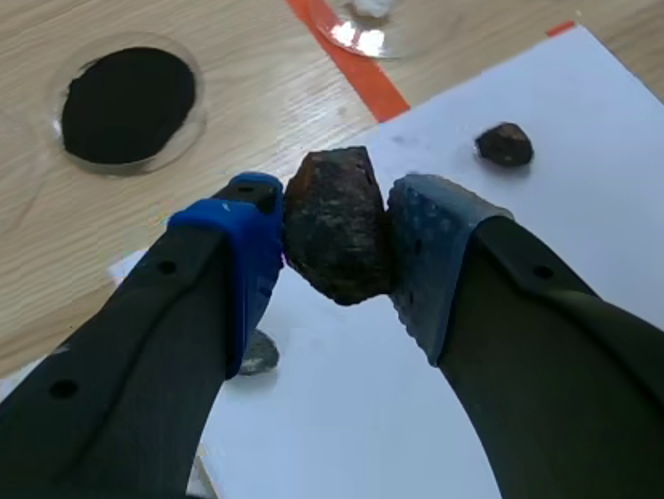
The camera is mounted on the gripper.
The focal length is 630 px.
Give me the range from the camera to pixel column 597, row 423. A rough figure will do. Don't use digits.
Nine centimetres
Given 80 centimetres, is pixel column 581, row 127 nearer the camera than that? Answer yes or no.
Yes
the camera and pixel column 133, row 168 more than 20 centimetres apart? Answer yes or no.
Yes
